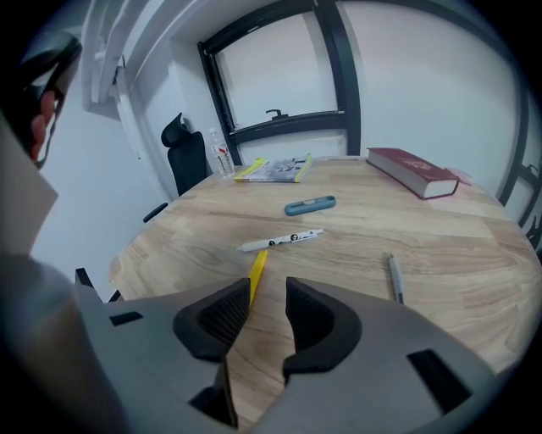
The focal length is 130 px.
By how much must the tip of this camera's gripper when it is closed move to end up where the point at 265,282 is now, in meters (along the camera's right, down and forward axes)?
(0.002, 0.038, 0.049)

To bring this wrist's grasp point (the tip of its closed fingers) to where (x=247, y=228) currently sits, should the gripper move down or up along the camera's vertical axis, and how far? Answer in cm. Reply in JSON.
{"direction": "up", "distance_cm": 2.3}

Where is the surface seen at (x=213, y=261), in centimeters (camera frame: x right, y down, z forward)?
(-9.5, 8.2, 20.1)

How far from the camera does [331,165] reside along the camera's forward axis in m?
0.423

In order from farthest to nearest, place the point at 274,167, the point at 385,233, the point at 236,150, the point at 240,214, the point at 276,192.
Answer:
1. the point at 236,150
2. the point at 274,167
3. the point at 276,192
4. the point at 240,214
5. the point at 385,233

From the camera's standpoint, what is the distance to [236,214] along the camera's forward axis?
0.305m

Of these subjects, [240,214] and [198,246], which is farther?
[240,214]

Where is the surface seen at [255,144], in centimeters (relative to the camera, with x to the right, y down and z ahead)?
(-11.5, -56.6, 97.0)

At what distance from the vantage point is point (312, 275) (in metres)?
0.149

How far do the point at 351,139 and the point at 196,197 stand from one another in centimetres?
87.2

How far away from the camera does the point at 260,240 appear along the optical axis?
220 millimetres

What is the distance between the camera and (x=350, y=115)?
1.760ft

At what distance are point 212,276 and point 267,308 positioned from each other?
0.098 m

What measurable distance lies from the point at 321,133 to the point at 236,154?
0.710m

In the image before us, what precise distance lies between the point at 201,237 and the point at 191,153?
746mm

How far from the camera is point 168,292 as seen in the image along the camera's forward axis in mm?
161

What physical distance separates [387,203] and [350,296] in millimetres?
255

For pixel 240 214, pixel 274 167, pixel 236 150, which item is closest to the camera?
pixel 240 214

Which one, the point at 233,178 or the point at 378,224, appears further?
the point at 233,178

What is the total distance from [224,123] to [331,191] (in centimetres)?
103.1

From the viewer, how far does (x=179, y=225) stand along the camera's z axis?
32.7cm

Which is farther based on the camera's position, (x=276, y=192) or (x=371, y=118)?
(x=371, y=118)

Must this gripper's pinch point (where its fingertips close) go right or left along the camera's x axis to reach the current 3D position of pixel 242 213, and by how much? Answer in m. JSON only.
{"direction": "left", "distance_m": 0.057}

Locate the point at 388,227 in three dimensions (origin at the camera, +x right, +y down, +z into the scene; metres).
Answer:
(0.201, 0.024, 0.169)

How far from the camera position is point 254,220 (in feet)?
0.876

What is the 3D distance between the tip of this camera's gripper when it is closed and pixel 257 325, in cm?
7.1

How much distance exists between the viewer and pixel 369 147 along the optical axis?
61.6 cm
